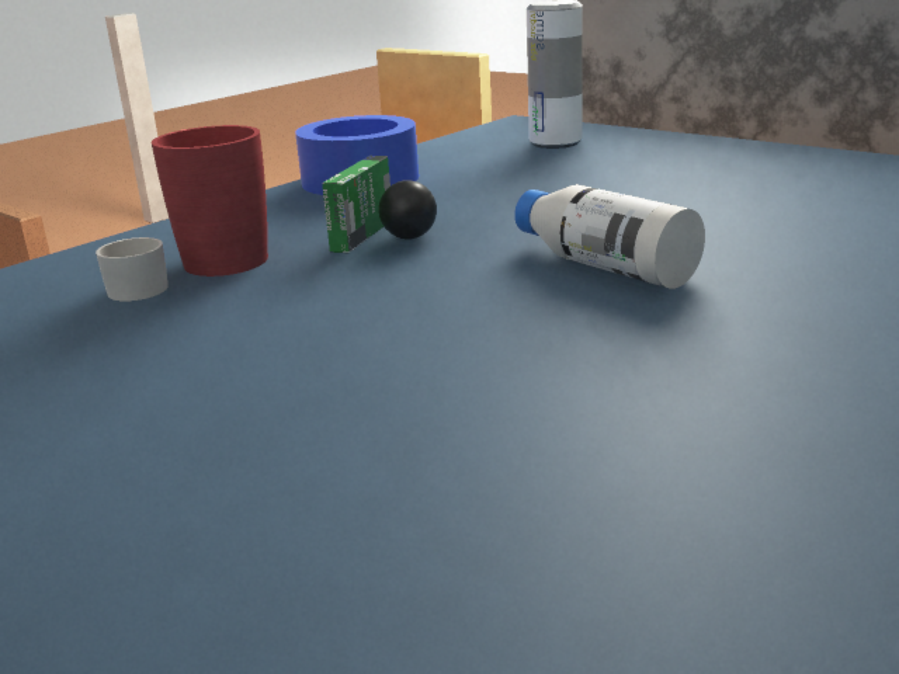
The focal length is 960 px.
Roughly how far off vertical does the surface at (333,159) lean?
0 deg

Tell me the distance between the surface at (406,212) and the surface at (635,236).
17.9cm

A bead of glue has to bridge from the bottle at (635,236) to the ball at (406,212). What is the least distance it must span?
6.4cm

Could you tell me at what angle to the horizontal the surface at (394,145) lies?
90 deg

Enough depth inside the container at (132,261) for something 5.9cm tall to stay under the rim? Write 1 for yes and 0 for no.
0

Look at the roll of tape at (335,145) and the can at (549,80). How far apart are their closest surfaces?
13.4cm

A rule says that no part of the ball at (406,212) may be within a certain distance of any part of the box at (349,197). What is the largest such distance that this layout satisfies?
0.9cm

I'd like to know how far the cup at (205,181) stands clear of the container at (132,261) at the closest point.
1.5cm

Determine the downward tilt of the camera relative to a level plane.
24 deg

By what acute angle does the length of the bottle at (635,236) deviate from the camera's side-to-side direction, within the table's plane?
49 deg

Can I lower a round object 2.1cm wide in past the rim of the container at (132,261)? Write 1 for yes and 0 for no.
1

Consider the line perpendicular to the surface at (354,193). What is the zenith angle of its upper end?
90 deg

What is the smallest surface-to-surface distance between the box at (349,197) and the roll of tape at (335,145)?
7.5cm

